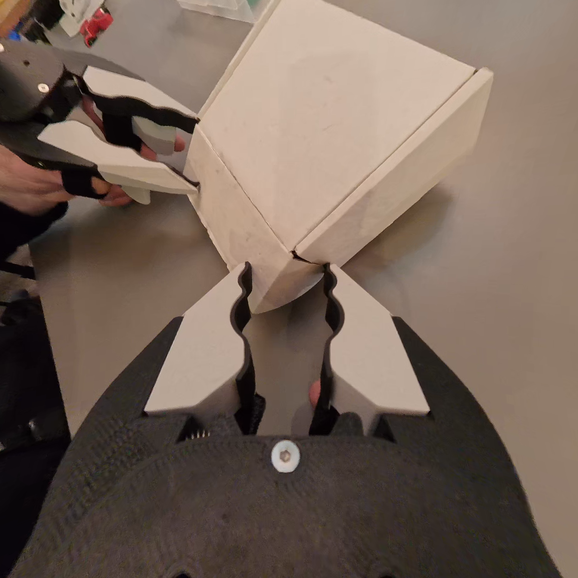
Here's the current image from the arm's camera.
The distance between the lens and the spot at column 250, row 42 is 16.3 cm.
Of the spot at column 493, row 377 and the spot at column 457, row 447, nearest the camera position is the spot at column 457, row 447.
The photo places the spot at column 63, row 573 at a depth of 3.6 cm.
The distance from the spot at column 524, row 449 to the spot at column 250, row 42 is 28.1 cm.
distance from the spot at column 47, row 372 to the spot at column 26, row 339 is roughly 5.0 cm
